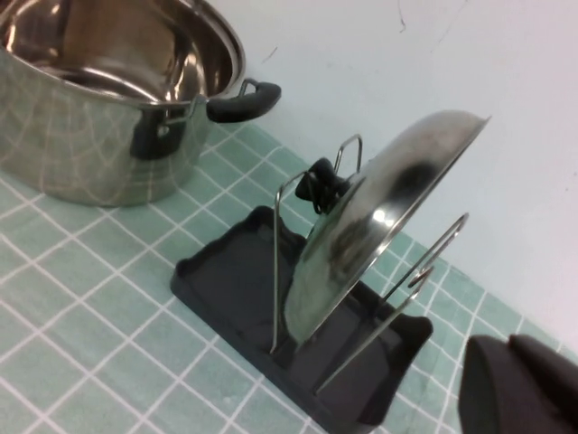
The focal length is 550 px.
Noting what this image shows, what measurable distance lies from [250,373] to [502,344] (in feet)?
1.12

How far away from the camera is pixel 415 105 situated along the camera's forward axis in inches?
21.74

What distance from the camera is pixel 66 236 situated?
44.8 cm

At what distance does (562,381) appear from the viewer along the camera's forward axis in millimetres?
94

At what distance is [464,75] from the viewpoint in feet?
1.68

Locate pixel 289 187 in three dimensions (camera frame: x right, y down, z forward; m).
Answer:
(0.002, -0.045, 0.601)

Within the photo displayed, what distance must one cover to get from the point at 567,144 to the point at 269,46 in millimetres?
317

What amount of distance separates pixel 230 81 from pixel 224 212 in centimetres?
12.7

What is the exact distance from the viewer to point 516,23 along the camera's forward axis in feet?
1.54

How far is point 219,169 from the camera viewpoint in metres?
0.58

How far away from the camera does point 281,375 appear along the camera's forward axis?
0.42 meters

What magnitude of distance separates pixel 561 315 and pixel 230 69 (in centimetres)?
42.4

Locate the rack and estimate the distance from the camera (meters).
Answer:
(226, 270), 0.490 meters

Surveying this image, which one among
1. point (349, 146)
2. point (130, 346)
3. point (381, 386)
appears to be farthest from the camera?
point (349, 146)

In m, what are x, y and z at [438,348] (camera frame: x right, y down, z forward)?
(0.145, 0.115, 0.528)

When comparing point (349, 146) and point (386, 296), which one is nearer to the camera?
point (386, 296)

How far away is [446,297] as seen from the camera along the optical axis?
0.58 m

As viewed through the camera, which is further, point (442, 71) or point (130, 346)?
point (442, 71)
